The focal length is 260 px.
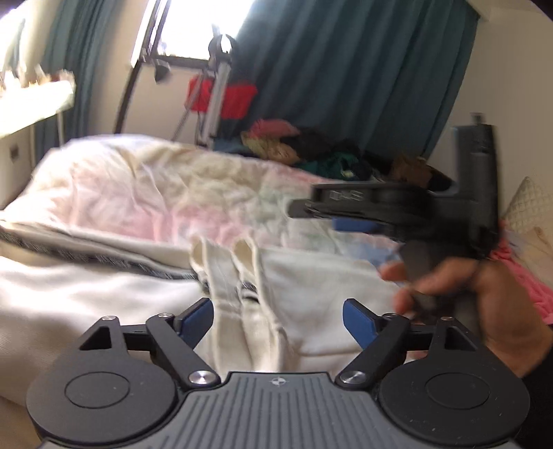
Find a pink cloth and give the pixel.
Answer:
(525,276)

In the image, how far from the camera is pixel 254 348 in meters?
0.214

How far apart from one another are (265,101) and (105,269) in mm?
1558

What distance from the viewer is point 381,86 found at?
149.4cm

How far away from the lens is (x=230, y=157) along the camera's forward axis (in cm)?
65.8

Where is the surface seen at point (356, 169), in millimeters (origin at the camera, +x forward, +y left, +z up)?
(1382, -440, 411)

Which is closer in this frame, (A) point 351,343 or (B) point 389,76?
(A) point 351,343

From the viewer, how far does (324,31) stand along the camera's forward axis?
1.232 meters

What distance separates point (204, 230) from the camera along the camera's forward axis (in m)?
0.410

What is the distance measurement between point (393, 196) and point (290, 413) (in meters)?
0.140

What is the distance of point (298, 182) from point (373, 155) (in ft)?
4.690

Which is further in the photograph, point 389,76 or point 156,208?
point 389,76

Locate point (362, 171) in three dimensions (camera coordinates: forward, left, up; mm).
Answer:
(1401, -484, 411)

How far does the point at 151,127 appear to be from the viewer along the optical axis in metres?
1.458

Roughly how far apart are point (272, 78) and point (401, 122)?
41.09 inches

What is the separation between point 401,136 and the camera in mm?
1771

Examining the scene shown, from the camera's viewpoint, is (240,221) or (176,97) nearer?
(240,221)

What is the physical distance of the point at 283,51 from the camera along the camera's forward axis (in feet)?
4.255
